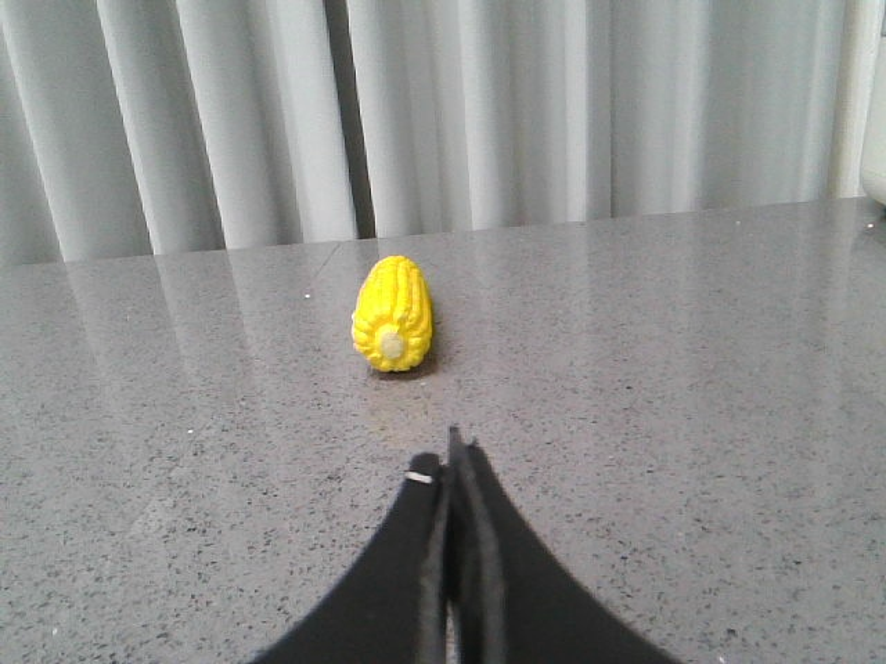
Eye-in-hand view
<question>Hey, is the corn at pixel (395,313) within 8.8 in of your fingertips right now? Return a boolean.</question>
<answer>False</answer>
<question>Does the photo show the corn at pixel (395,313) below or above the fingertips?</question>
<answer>Above</answer>
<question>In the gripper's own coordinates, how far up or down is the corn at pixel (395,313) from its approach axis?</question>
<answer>Down: 2.8 in</answer>
